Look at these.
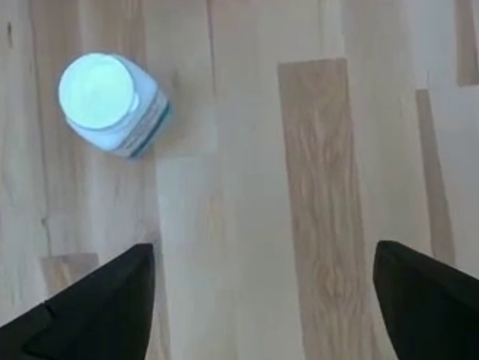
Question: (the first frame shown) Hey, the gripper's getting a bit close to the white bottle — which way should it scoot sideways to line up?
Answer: Left.

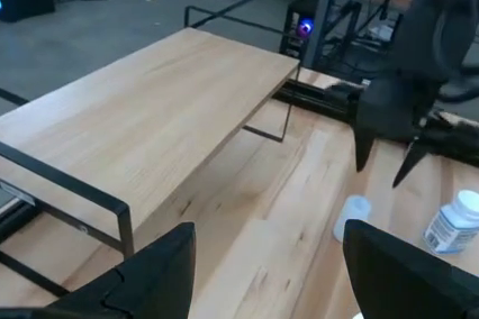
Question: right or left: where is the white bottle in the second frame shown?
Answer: Right.

